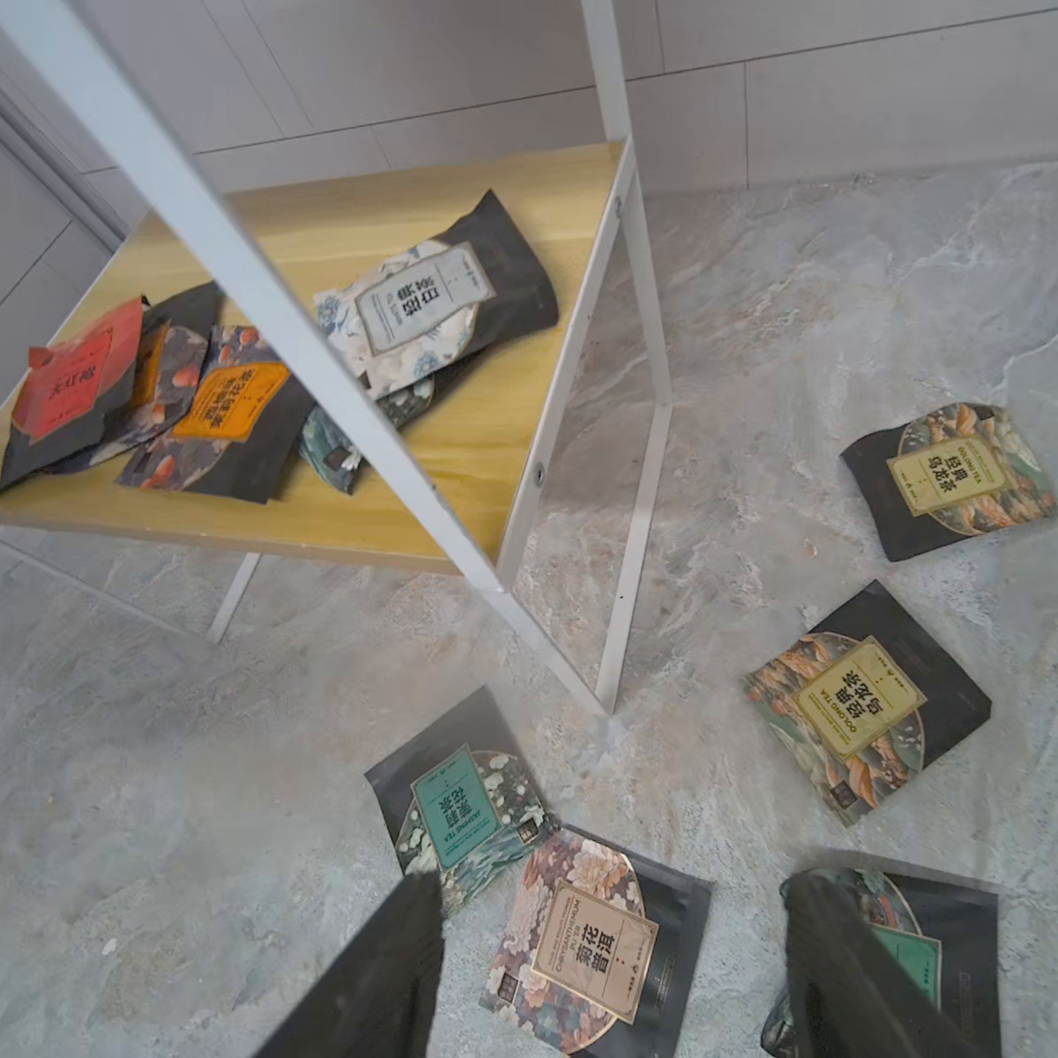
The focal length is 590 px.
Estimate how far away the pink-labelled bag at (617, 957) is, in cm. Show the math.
Actual span ~ 8.9 cm
Edge pixels: (509, 920), (691, 983)
Apparent span = sqrt((691 - 509)**2 + (983 - 920)**2) = 193 px
Distance from the camera = focal length * actual span / apparent span = 590 * 8.9 / 193 = 27.2 cm
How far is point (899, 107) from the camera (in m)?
0.425
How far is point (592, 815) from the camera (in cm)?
30.2
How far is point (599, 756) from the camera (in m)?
0.313
